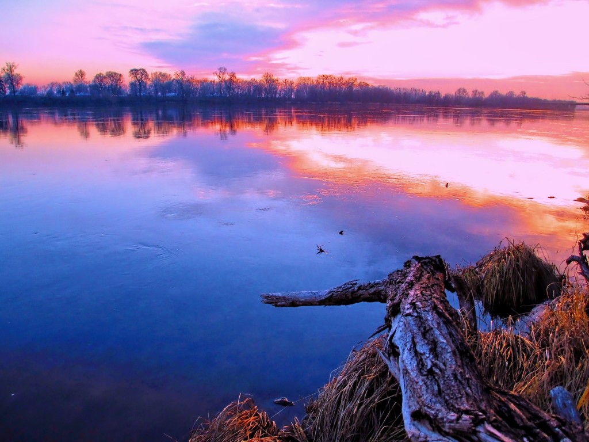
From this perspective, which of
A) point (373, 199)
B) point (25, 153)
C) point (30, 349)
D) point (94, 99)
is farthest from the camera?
point (94, 99)

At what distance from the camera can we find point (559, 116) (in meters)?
46.2

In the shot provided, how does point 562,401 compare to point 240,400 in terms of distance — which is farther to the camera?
point 240,400

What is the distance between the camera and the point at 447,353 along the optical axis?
2035mm

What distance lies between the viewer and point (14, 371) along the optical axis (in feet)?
11.0

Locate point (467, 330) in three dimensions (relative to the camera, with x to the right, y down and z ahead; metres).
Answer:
(1.40, 0.88, 3.33)

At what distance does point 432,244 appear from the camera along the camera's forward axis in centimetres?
609

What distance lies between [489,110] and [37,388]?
64243 mm

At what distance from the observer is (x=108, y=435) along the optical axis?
281 centimetres

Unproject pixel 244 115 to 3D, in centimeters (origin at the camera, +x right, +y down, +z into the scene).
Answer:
(-462, -980, 3819)

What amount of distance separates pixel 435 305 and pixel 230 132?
795 inches

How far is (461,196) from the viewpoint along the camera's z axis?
351 inches

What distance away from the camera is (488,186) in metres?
9.90

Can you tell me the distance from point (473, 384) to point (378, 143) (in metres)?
16.4

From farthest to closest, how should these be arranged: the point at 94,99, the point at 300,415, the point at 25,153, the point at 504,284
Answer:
the point at 94,99, the point at 25,153, the point at 504,284, the point at 300,415

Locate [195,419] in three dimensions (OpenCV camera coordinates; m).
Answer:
(-0.70, 1.40, 2.91)

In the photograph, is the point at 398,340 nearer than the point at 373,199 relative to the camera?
Yes

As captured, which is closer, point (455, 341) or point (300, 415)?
point (455, 341)

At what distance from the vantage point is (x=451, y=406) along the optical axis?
5.68 feet

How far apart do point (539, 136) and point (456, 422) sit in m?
23.4

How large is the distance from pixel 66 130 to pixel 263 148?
11506 mm

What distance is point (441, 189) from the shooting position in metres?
9.48

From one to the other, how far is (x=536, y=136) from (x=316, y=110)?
34.5 m
